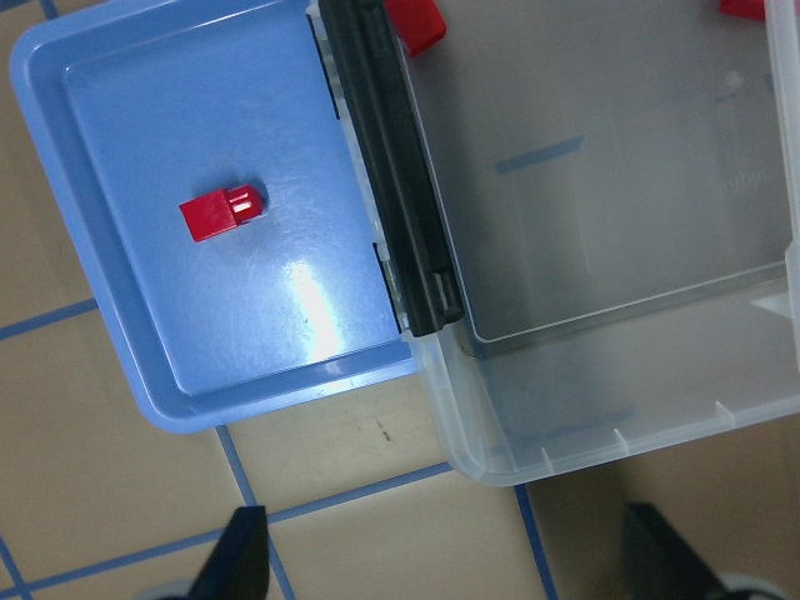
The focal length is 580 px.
- Quick one: gripper-relative move to the red block @ (420, 25), all three components, in cm?
- 0.0cm to the left, 22.8cm up, 27.8cm forward
